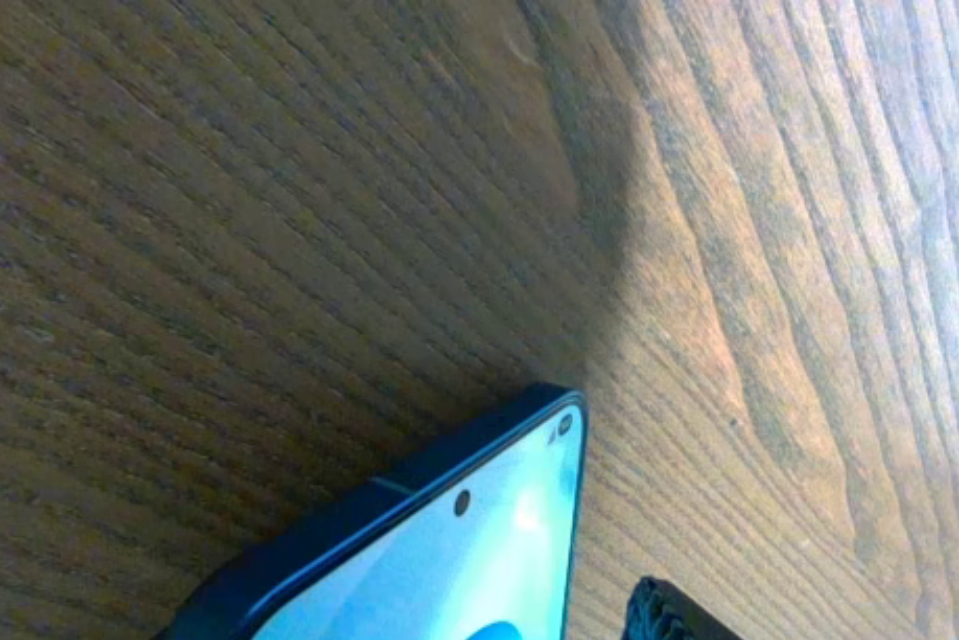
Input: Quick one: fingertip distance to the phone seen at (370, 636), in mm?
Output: 20 millimetres
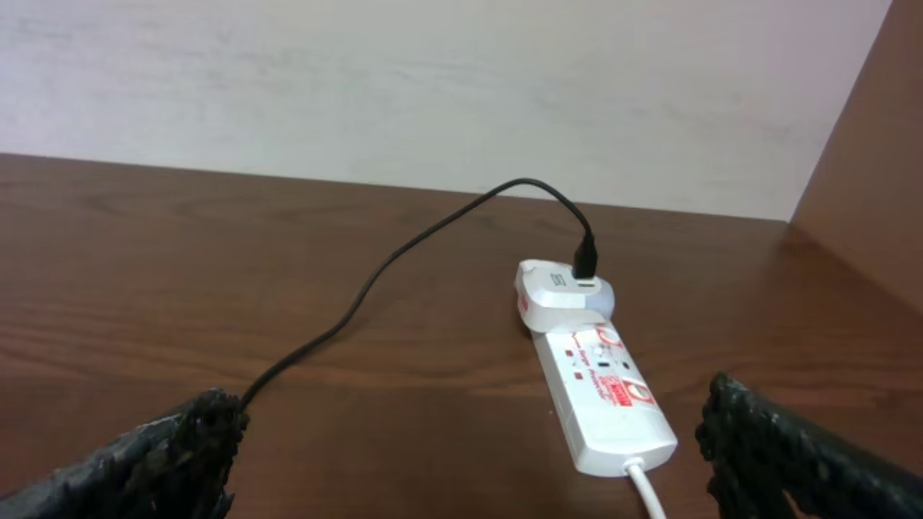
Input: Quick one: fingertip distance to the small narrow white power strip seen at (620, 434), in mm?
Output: 214 millimetres
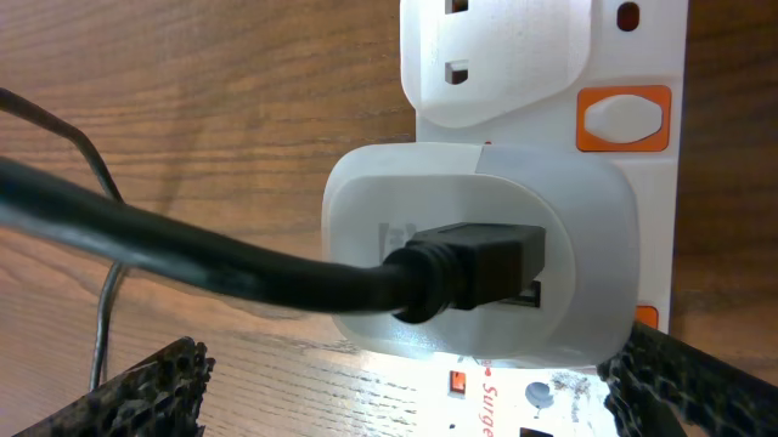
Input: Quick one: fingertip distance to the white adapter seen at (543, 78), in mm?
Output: 79 millimetres
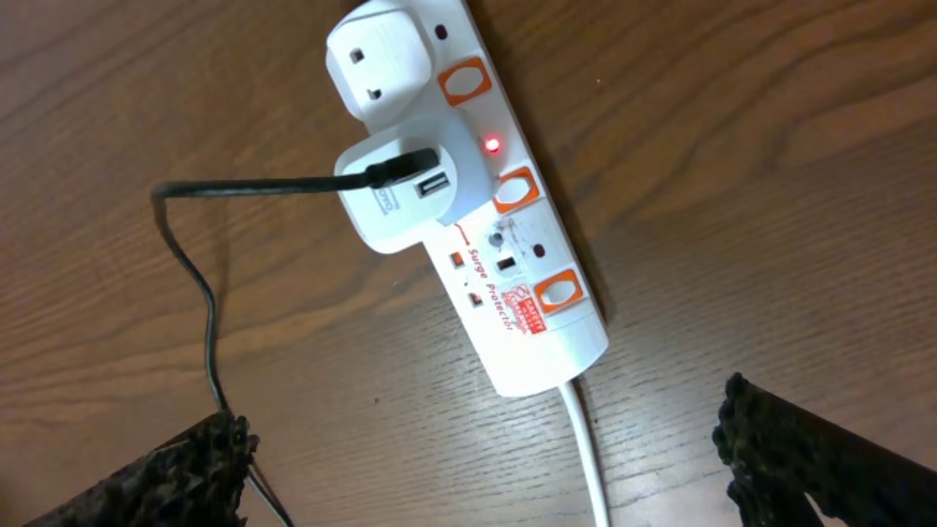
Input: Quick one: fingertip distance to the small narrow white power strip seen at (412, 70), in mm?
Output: 171 millimetres
